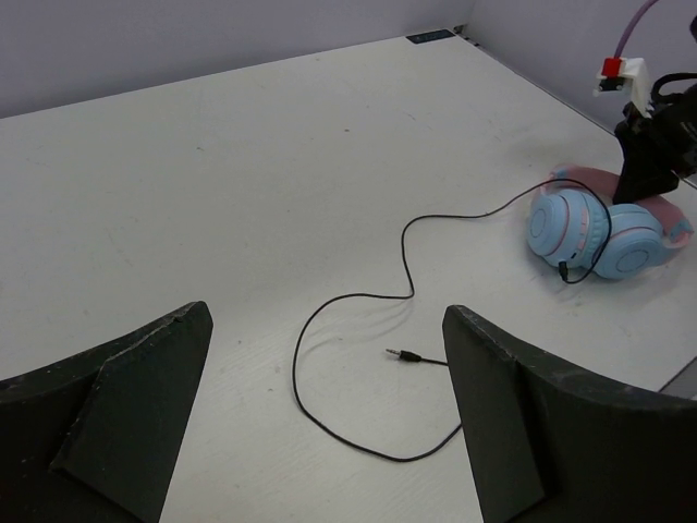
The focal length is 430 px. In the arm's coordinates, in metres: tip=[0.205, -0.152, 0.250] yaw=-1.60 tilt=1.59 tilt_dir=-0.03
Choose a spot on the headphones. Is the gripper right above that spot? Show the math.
Headphones: at (567, 223)
Spot straight below the gripper: (300, 486)
Error right in the picture ≈ 0.260 m
Error up in the picture ≈ 0.239 m
Picture right, in the arm's axes = (cos(yaw), sin(yaw)) = (cos(-1.60), sin(-1.60)) = (-0.029, -1.000)
Picture up, in the arm's axes = (-sin(yaw), cos(yaw)) = (1.000, -0.029)
Move = error right · picture right + error up · picture up = 0.260 · (-0.029, -1.000) + 0.239 · (1.000, -0.029) = (0.231, -0.267) m
New position = tip + move = (0.205, -0.152) + (0.231, -0.267) = (0.436, -0.419) m
Distance to move = √(0.231² + (-0.267)²) = 0.353 m
Lined up (within 0.02 m)? 0.353 ≥ 0.02, so no
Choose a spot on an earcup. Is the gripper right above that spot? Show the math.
Earcup: at (635, 247)
Spot straight below the gripper: (300, 486)
Error right in the picture ≈ 0.328 m
Error up in the picture ≈ 0.216 m
Picture right, in the arm's axes = (cos(yaw), sin(yaw)) = (cos(-1.60), sin(-1.60)) = (-0.029, -1.000)
Picture up, in the arm's axes = (-sin(yaw), cos(yaw)) = (1.000, -0.029)
Move = error right · picture right + error up · picture up = 0.328 · (-0.029, -1.000) + 0.216 · (1.000, -0.029) = (0.206, -0.334) m
New position = tip + move = (0.205, -0.152) + (0.206, -0.334) = (0.411, -0.486) m
Distance to move = √(0.206² + (-0.334)²) = 0.392 m
Lined up (within 0.02 m)? 0.392 ≥ 0.02, so no
